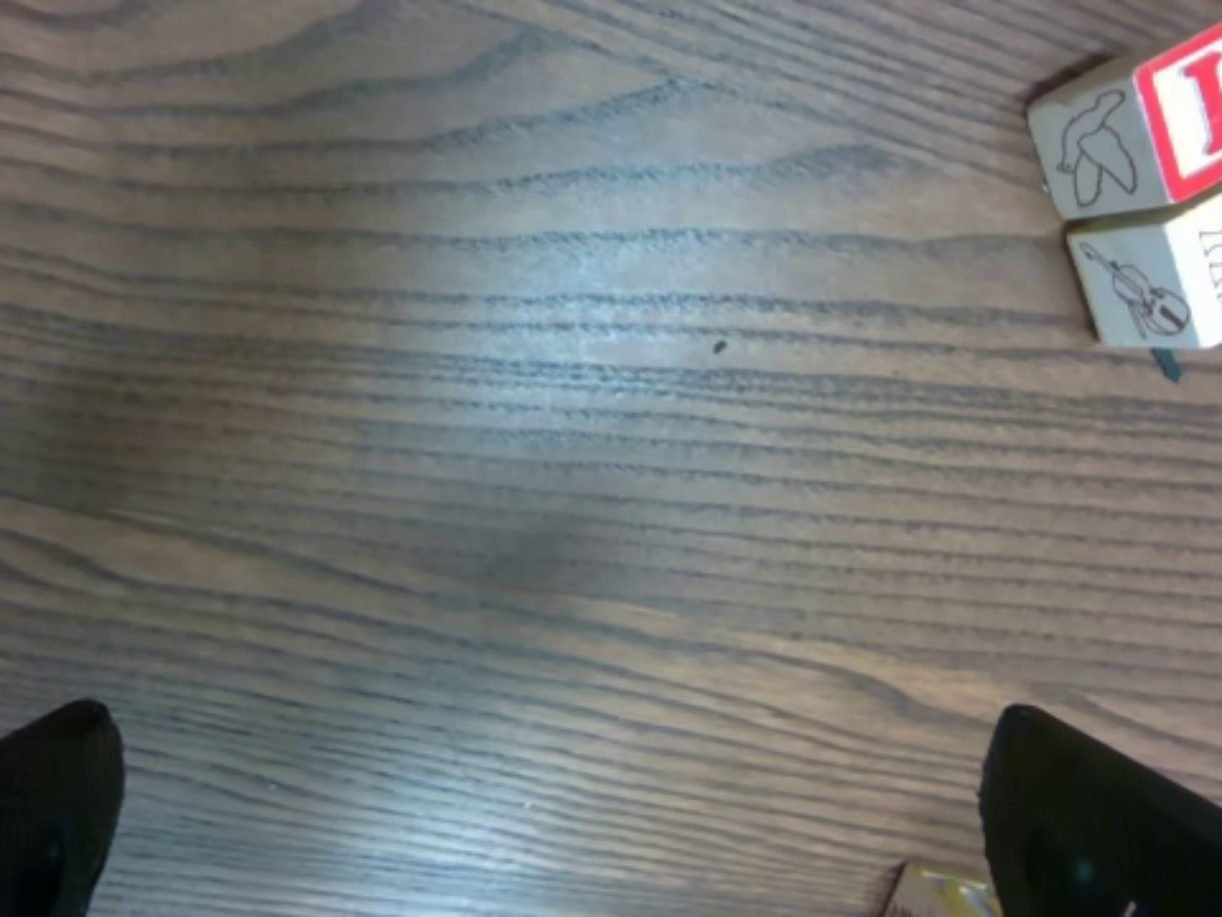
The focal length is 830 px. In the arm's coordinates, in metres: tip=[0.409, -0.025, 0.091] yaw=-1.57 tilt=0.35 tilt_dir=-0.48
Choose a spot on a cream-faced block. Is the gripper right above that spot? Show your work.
Cream-faced block: pixel (1190, 268)
Going straight down, the gripper lands at: (465, 544)
Gap right in the picture ≈ 0.153 m
Gap up in the picture ≈ 0.064 m
Picture right, in the arm's axes = (cos(yaw), sin(yaw)) = (cos(-1.57), sin(-1.57)) = (0.001, -1.000)
Picture up, in the arm's axes = (-sin(yaw), cos(yaw)) = (1.000, 0.001)
Move = gap right · picture right + gap up · picture up = 0.153 · (0.001, -1.000) + 0.064 · (1.000, 0.001) = (0.064, -0.153) m
Target = tip + move = (0.409, -0.025) + (0.064, -0.153) = (0.473, -0.178) m
Length of the move = √(0.064² + (-0.153)²) = 0.166 m
Lined up (within 0.02 m)? 0.166 ≥ 0.02, so no
